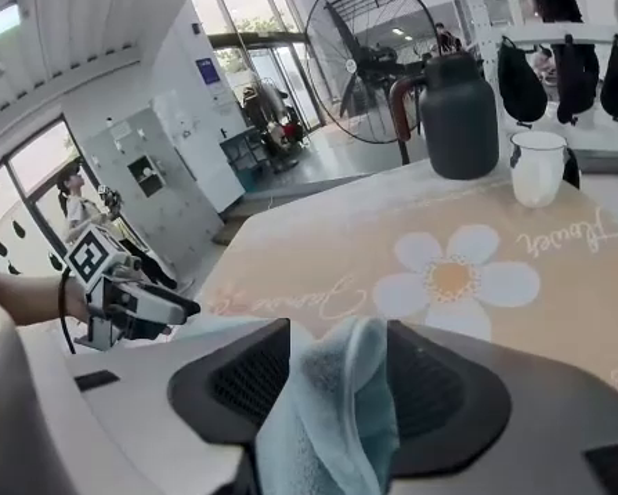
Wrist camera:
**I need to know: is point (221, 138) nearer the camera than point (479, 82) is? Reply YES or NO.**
NO.

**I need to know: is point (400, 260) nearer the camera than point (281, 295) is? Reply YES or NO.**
YES.

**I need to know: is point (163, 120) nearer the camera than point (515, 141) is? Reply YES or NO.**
NO.

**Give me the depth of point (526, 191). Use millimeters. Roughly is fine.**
185 millimeters.

